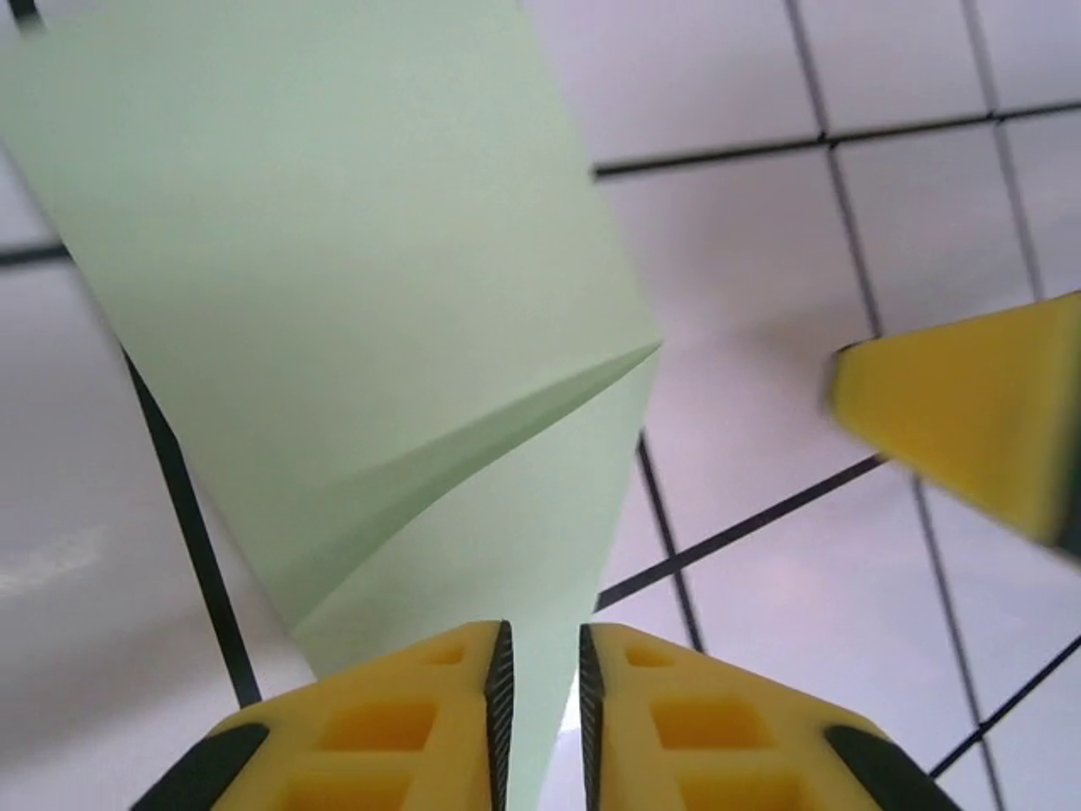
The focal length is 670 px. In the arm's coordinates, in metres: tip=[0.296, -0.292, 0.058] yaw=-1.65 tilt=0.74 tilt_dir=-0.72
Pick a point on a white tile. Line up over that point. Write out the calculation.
White tile: at (662, 76)
Going straight down, the gripper lands at: (425, 596)
Offset right in the picture ≈ 0.063 m
Offset up in the picture ≈ 0.133 m
Picture right, in the arm's axes = (cos(yaw), sin(yaw)) = (cos(-1.65), sin(-1.65)) = (-0.079, -0.997)
Picture up, in the arm's axes = (-sin(yaw), cos(yaw)) = (0.997, -0.079)
Move = offset right · picture right + offset up · picture up = 0.063 · (-0.079, -0.997) + 0.133 · (0.997, -0.079) = (0.128, -0.073) m
Target = tip + move = (0.296, -0.292) + (0.128, -0.073) = (0.424, -0.365) m
Length of the move = √(0.128² + (-0.073)²) = 0.147 m
Already lined up (within 0.02 m)? 0.147 ≥ 0.02, so no
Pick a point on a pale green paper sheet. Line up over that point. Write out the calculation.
Pale green paper sheet: at (331, 220)
Going straight down, the gripper lands at: (425, 596)
Offset right in the picture ≈ -0.022 m
Offset up in the picture ≈ 0.077 m
Picture right, in the arm's axes = (cos(yaw), sin(yaw)) = (cos(-1.65), sin(-1.65)) = (-0.079, -0.997)
Picture up, in the arm's axes = (-sin(yaw), cos(yaw)) = (0.997, -0.079)
Move = offset right · picture right + offset up · picture up = -0.022 · (-0.079, -0.997) + 0.077 · (0.997, -0.079) = (0.079, 0.016) m
Target = tip + move = (0.296, -0.292) + (0.079, 0.016) = (0.375, -0.276) m
Length of the move = √(0.079² + 0.016²) = 0.081 m
Already lined up (within 0.02 m)? 0.081 ≥ 0.02, so no
